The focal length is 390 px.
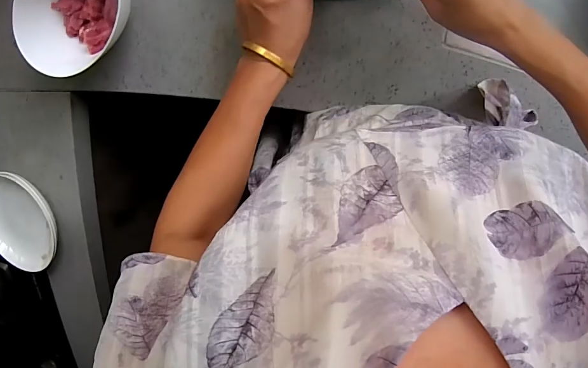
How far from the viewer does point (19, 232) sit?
536 mm

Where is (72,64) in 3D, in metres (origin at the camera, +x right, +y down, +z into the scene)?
(-0.254, -0.146, 0.390)

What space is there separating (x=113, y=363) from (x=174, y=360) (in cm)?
5.8

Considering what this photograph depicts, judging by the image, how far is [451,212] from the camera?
18.4 centimetres

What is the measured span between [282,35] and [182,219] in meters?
0.188

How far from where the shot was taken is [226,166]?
349mm

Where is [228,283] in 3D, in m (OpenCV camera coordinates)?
(-0.034, 0.052, 0.198)

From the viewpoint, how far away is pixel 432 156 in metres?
0.221

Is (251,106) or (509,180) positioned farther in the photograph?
(251,106)

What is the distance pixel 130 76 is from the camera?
44.2 centimetres

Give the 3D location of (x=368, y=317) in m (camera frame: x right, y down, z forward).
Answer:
(0.031, 0.055, 0.156)

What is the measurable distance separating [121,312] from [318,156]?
0.521ft

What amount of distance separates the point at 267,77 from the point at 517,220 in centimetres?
24.5

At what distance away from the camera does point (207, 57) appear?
428mm

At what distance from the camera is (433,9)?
0.940 feet

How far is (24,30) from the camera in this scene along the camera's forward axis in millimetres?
353

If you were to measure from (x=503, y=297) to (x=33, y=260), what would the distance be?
0.652 metres

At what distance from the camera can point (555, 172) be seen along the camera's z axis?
7.75 inches

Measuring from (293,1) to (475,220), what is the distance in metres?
0.253
